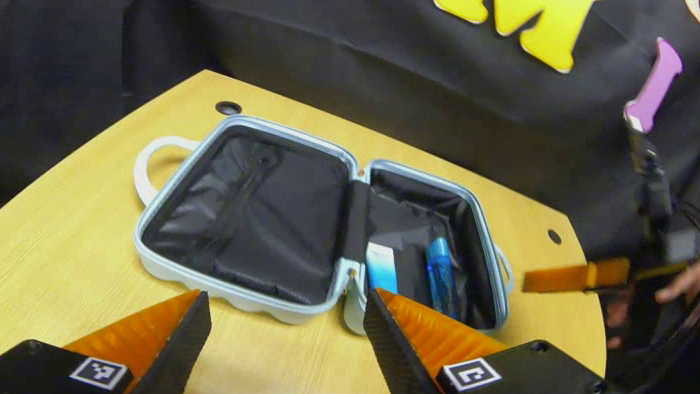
### Depth to the point at <382, 9>, please.
a: 51.1 centimetres
b: 26.9 centimetres
c: 14.2 centimetres
a

### I want to know how far the point at <314, 81> is from the camera.
a: 29.3 centimetres
b: 6.2 centimetres
c: 63.6 centimetres
d: 13.5 centimetres
c

### What is the true 3D distance from the point at <148, 240> to the point at <314, 81>?
a: 51.6 centimetres
b: 86.5 centimetres
a

### What's the camera depth reading for the point at <147, 31>?
a: 52.8 centimetres
b: 94.6 centimetres
c: 169.3 centimetres
a

